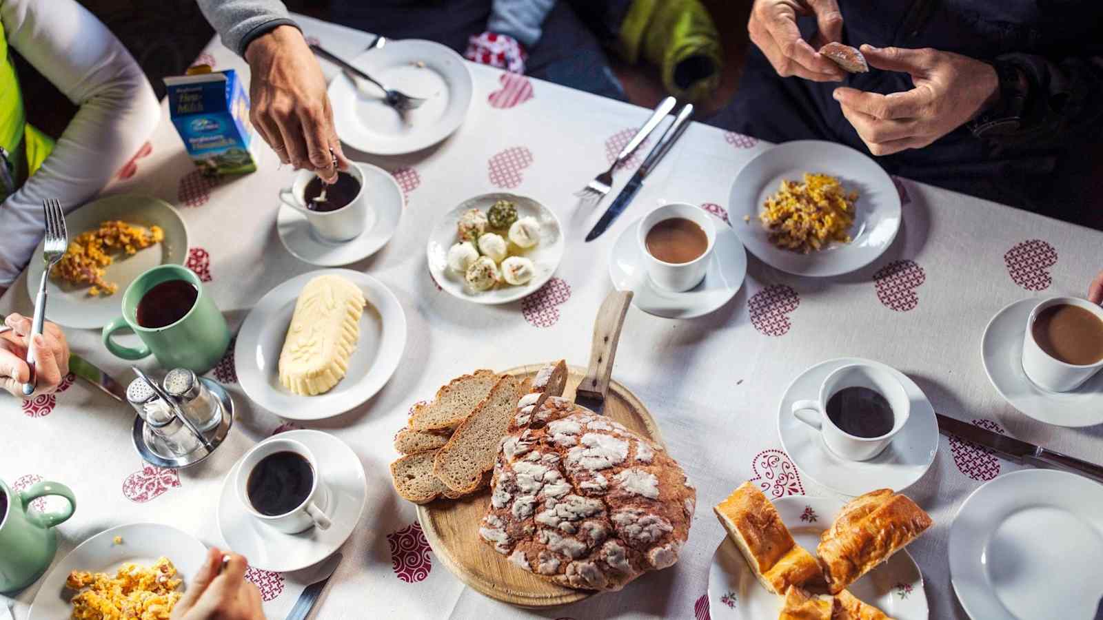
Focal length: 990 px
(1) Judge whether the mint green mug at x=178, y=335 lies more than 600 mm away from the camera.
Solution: yes
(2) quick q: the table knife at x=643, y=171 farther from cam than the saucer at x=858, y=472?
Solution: yes
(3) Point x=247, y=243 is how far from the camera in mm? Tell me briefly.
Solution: Seen from the camera, point x=247, y=243 lies at a depth of 1111 mm.
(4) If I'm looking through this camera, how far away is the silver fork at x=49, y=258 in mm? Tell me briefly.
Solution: From the viewpoint of this photo, the silver fork at x=49, y=258 is 1051 mm away.
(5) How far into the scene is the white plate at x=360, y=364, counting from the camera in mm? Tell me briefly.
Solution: From the lens, the white plate at x=360, y=364 is about 1018 mm away.
